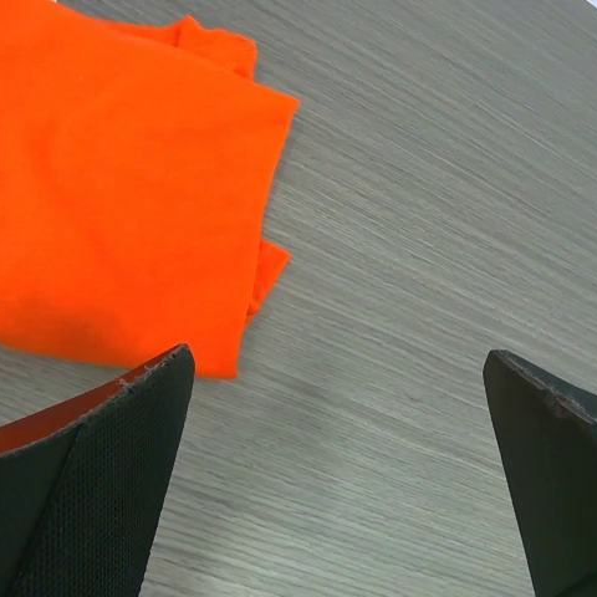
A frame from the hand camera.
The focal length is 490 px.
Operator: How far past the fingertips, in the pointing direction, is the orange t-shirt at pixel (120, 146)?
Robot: 0.129m in the pointing direction.
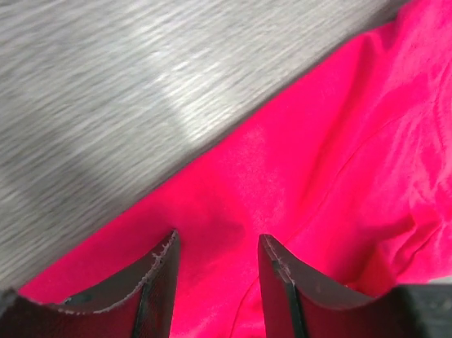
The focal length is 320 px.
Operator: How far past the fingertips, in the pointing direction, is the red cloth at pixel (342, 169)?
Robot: 0.047m in the pointing direction.
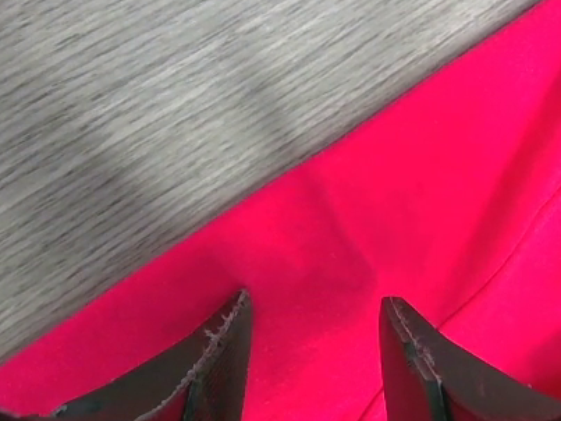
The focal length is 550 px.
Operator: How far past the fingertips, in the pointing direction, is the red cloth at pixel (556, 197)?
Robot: 0.048m in the pointing direction.
